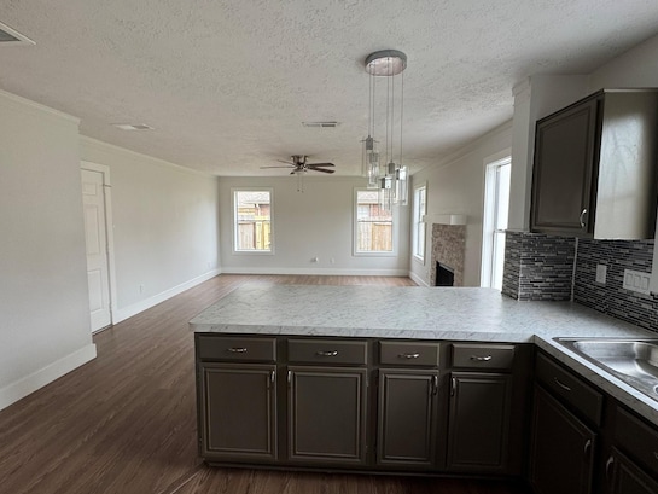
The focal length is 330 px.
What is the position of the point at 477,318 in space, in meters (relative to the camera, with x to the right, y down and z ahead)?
(0.89, 0.43, 1.97)

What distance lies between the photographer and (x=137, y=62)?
6.53 ft

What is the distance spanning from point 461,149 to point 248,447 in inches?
166

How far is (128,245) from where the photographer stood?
4.78 m

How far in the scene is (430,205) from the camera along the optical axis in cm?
618

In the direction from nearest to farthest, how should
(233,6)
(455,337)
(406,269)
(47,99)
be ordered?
1. (233,6)
2. (455,337)
3. (47,99)
4. (406,269)

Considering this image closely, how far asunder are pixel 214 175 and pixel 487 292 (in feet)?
22.5

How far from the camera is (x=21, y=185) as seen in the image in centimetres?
263

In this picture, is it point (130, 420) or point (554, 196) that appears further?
point (130, 420)

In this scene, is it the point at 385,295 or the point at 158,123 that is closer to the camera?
the point at 385,295

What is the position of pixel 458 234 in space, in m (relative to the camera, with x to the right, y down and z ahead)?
(1.80, -0.17, 4.55)

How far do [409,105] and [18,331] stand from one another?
373cm

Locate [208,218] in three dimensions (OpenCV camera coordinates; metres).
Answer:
(-2.80, -0.68, 7.59)

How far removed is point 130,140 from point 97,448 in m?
3.42

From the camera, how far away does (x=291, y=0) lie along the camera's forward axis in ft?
4.70

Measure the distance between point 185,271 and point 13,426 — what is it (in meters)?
4.37

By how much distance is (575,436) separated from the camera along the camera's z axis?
4.74 feet

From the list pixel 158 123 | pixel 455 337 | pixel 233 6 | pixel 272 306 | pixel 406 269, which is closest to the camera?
pixel 233 6

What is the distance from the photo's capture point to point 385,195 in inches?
91.0

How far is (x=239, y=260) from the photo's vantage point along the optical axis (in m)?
8.33

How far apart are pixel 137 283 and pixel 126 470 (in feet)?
11.8

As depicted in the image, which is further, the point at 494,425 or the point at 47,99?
the point at 47,99

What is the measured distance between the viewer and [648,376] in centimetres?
153
